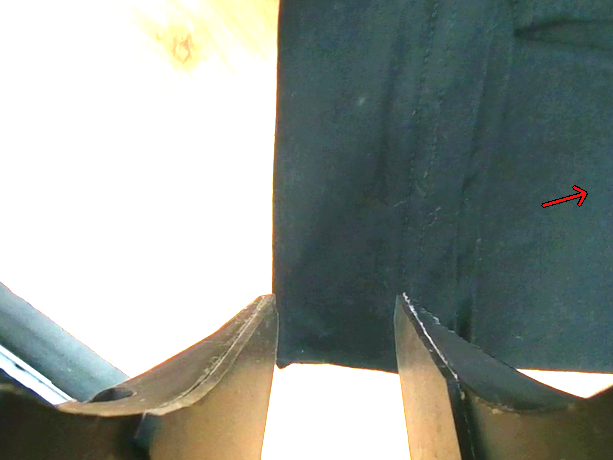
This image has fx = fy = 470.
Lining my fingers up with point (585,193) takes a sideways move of 0.096 m to the right.
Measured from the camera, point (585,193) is 0.177 m away.
